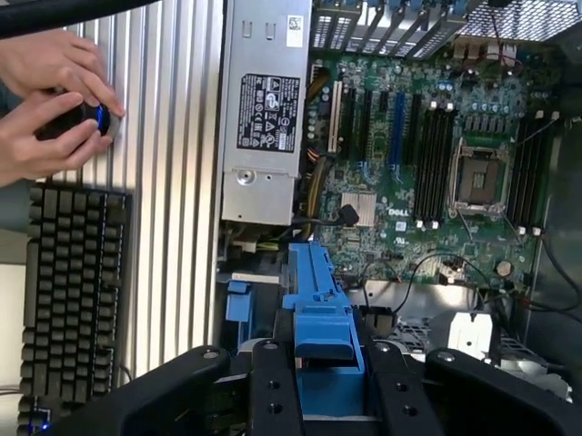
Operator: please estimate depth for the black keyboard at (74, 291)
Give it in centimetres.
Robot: 46.5
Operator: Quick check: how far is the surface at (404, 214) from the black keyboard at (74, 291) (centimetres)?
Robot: 44.6
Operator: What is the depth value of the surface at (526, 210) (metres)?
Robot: 0.469
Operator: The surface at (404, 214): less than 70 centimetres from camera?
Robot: yes
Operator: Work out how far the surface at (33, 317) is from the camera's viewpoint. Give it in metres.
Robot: 0.469
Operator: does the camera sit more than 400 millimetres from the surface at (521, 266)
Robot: yes
